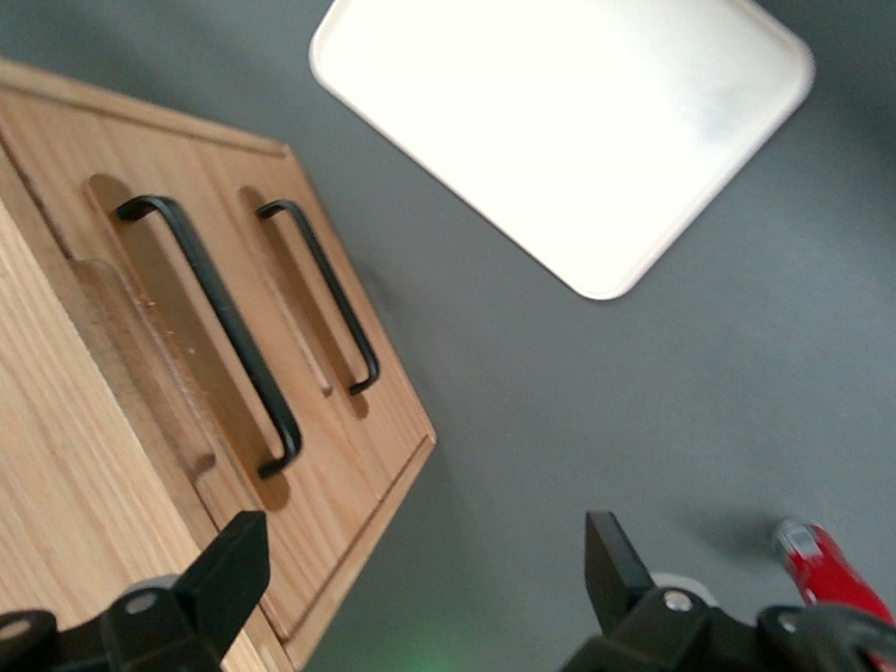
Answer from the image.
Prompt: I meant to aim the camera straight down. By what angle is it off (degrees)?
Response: 17°.

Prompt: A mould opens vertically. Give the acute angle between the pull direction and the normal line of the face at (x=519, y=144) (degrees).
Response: 0°.

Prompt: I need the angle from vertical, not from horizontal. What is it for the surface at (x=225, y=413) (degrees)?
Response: 3°.

